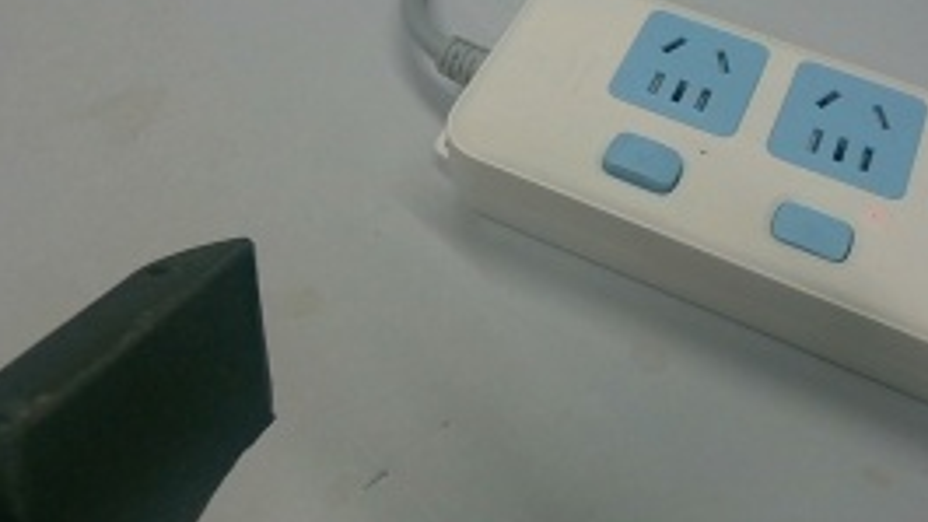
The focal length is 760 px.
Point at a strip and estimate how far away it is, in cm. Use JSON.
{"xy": [803, 180], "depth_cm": 18.2}
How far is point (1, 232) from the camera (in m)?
0.205
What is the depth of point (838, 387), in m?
0.186
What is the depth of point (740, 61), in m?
0.201
